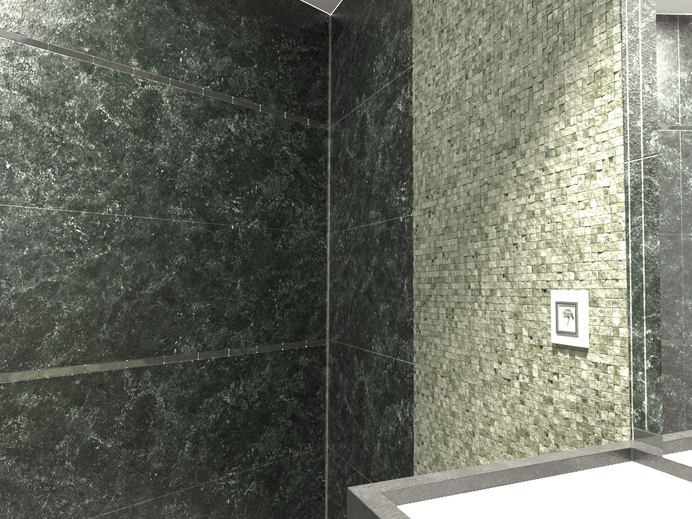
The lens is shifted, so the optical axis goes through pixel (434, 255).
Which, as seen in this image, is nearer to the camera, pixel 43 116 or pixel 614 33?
pixel 614 33

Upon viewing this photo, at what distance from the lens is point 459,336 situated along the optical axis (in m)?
1.86

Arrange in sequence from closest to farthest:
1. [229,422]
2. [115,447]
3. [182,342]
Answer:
[115,447] → [182,342] → [229,422]

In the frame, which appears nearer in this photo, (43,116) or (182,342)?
(43,116)

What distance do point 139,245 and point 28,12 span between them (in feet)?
2.85

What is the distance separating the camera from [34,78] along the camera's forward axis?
201 centimetres

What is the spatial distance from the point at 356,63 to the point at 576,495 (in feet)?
7.38

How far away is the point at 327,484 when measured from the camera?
304 cm

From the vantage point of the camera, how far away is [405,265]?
2.24 m

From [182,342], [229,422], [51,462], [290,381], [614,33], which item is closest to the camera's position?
[614,33]

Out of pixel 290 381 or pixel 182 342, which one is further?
pixel 290 381

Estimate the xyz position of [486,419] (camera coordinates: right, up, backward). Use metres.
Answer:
(0.15, -0.48, -1.71)

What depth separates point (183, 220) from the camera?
8.00ft

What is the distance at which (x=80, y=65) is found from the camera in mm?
2131

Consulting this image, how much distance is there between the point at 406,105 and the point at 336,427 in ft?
5.33

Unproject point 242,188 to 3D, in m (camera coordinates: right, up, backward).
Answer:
(-0.87, 0.30, -2.68)

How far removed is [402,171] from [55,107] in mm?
1233

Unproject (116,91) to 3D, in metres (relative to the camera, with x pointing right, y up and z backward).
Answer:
(-1.20, 0.62, -2.23)

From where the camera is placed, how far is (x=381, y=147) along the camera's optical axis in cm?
248

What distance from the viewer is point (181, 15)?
245cm

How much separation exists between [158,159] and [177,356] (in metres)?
0.80

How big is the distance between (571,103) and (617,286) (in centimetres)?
46

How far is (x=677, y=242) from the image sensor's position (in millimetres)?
1076
